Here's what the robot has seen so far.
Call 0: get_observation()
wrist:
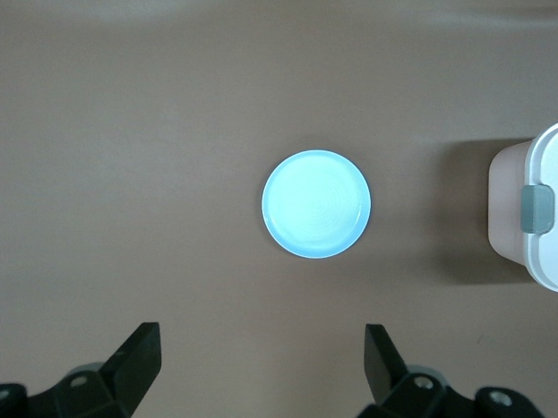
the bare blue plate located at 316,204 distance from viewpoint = 60.7 cm
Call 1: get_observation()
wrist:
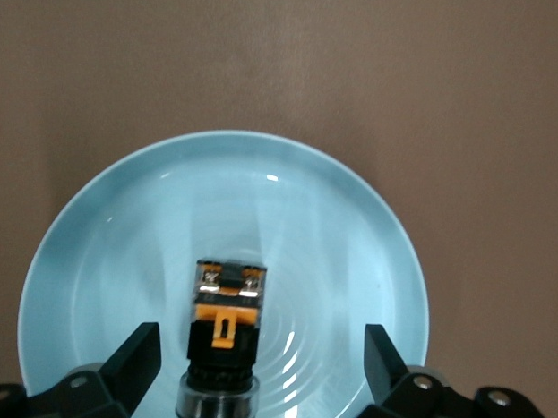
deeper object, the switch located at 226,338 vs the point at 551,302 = the point at 551,302
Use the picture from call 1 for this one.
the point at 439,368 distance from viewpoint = 18.9 cm
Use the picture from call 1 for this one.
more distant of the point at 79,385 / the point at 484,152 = the point at 484,152
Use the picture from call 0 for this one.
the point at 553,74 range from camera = 59.3 cm
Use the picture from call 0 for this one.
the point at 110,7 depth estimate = 59.2 cm
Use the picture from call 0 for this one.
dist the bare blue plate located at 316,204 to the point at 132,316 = 38.9 cm
